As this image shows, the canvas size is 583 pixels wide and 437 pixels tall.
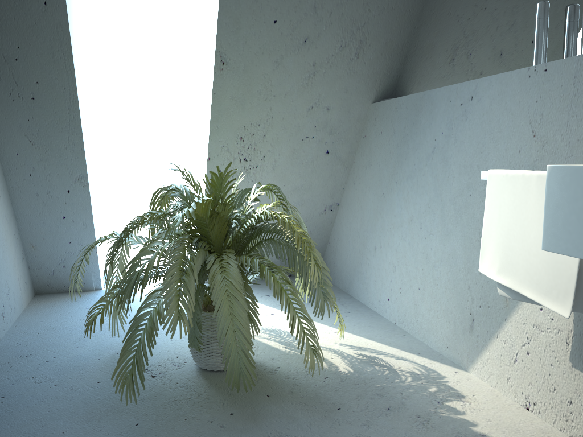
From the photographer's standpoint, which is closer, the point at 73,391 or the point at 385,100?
the point at 73,391

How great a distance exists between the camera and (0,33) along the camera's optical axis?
87.8 inches

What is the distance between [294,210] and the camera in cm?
236

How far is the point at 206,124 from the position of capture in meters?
2.92

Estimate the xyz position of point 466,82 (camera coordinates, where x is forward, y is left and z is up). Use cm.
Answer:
(210, -73, 57)

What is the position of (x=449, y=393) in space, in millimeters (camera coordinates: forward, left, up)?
(1962, -614, -680)

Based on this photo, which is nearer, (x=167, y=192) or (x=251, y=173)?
(x=167, y=192)

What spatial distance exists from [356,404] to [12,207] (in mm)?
2214

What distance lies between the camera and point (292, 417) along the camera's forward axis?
178 centimetres

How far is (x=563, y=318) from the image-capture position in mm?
1659

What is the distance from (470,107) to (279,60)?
1.04 metres

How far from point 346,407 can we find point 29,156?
2.06 meters

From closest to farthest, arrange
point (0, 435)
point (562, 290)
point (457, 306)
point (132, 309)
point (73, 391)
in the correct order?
1. point (562, 290)
2. point (0, 435)
3. point (73, 391)
4. point (457, 306)
5. point (132, 309)

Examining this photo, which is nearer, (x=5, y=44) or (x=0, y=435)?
(x=0, y=435)

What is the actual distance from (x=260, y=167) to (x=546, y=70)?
1.76 metres

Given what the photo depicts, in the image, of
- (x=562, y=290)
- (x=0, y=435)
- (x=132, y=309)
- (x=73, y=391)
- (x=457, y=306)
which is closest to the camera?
(x=562, y=290)

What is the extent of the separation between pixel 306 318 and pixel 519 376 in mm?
815

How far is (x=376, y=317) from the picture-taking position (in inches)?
114

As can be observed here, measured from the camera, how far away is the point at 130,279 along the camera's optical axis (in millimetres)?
1855

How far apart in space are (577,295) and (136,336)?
1.34 meters

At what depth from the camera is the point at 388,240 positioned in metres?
2.83

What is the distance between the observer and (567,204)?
113 cm

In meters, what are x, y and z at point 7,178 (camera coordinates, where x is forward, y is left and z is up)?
(2.74, 1.54, 0.21)
